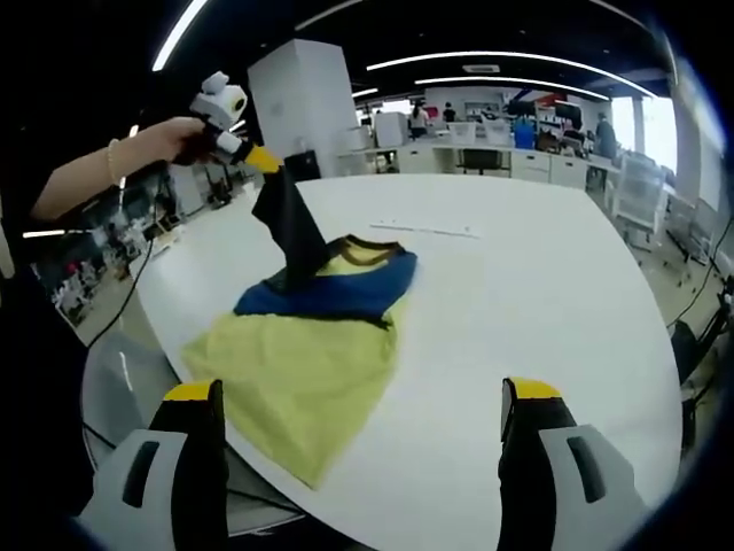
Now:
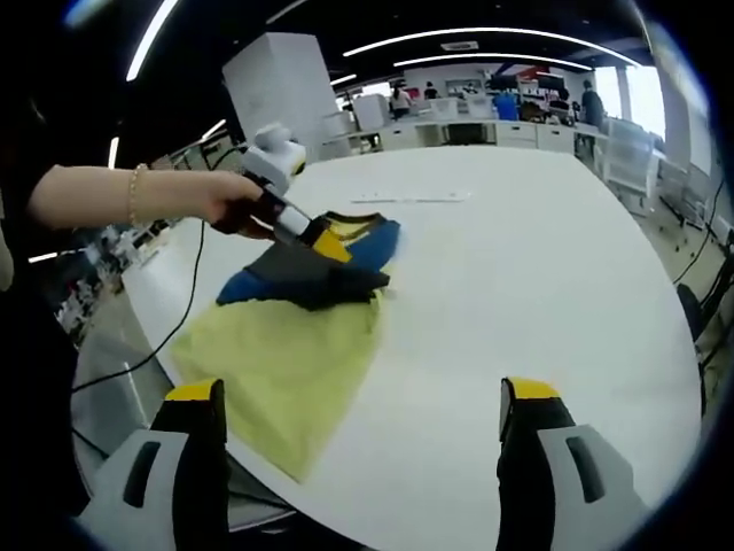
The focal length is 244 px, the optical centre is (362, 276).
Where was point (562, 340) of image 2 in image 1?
[556, 376]
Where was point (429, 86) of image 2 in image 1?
[448, 107]
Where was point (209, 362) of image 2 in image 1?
[225, 370]
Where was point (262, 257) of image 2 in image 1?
[280, 273]
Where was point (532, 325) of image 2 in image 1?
[530, 361]
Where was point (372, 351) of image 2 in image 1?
[386, 375]
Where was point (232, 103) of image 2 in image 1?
[253, 106]
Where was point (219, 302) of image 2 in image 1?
[236, 312]
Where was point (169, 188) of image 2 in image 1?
moved
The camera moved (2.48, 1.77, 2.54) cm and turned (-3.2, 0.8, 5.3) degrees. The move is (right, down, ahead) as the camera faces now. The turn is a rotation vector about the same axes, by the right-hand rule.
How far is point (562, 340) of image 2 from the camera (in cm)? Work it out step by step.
Match in image 1: (556, 376)
Lens distortion: too large to triangulate
Estimated depth ≈ 18.8 cm
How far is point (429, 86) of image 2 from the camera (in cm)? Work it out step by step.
Match in image 1: (448, 107)
Lens distortion: too large to triangulate
Estimated depth ≈ 504.7 cm
